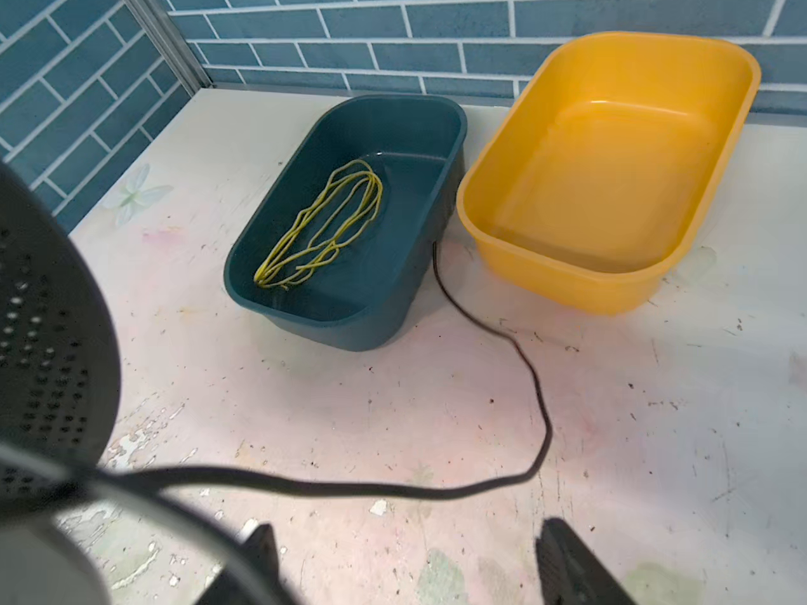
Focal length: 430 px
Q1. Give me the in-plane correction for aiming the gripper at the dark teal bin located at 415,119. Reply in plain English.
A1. Move 0.7 in to the right and 1.7 in up to align with the dark teal bin located at 415,119.

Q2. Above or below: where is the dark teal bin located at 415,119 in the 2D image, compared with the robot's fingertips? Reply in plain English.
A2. In the 2D image, the dark teal bin located at 415,119 is above the robot's fingertips.

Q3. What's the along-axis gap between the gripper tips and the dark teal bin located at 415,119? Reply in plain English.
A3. Still 15.8 in.

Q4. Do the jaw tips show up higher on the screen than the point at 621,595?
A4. Yes.

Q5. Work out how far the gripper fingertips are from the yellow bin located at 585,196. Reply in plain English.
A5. 14.0 in from the fingertips.

